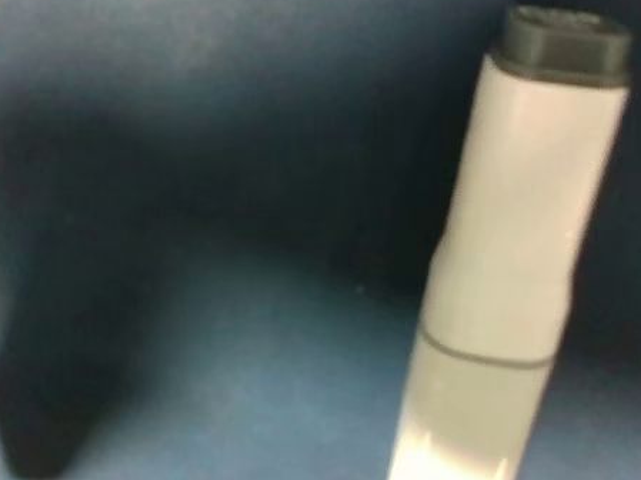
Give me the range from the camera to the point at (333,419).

About 12.7 cm.

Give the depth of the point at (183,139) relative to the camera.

About 10.9 cm.

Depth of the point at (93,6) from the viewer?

About 10.2 cm.

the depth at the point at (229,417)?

About 12.8 cm.

